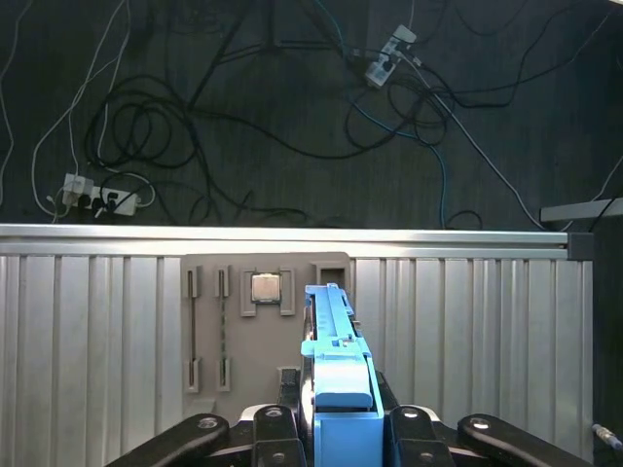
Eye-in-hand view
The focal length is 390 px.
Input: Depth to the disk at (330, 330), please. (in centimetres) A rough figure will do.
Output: 15
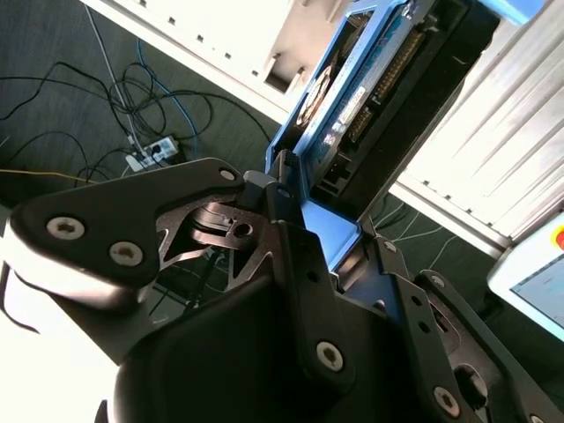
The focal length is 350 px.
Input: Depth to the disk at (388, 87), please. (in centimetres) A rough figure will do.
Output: 12
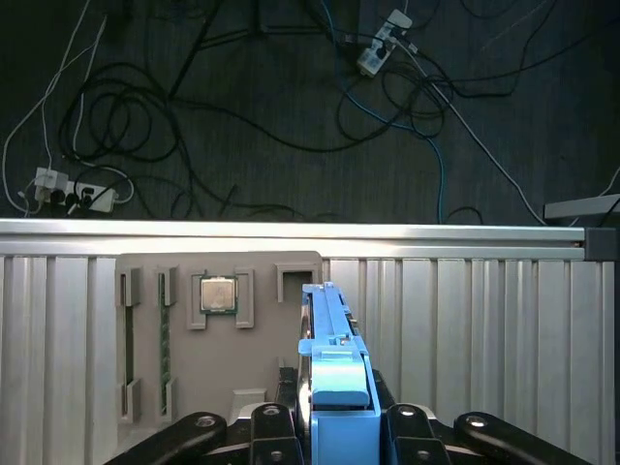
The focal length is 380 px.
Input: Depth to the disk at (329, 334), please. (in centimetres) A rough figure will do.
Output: 14
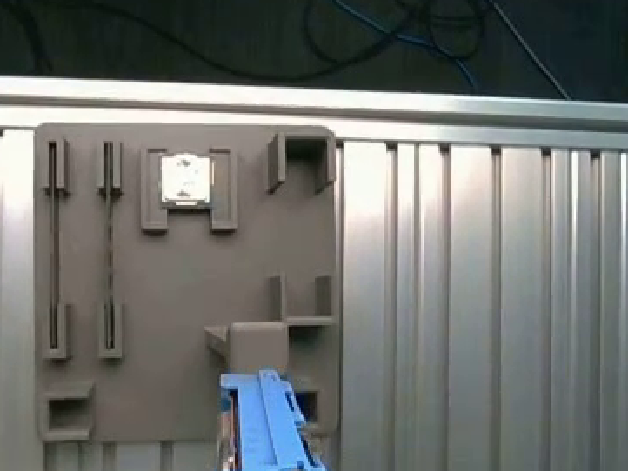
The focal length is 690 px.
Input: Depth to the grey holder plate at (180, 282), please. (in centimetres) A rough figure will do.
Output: 46
